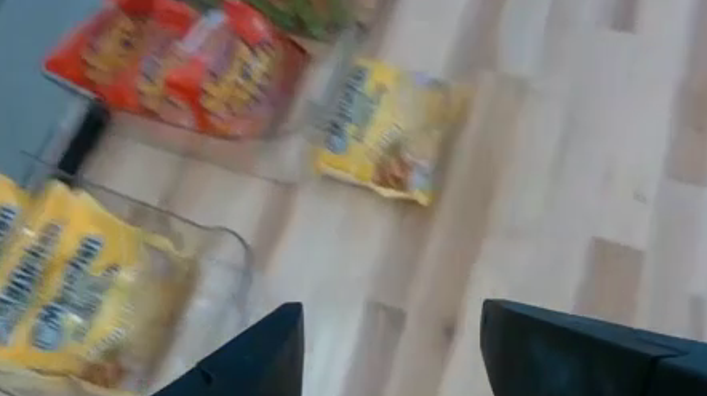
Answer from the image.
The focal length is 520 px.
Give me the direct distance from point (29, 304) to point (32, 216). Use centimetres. approx 8.4 cm
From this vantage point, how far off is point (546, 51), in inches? 21.4 in, roughly.
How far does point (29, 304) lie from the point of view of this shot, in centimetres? Roughly 36.8 cm.
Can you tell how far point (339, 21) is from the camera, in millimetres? That's 545 mm.
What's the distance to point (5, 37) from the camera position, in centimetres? Close to 167.1 cm.
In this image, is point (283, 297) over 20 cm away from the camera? yep
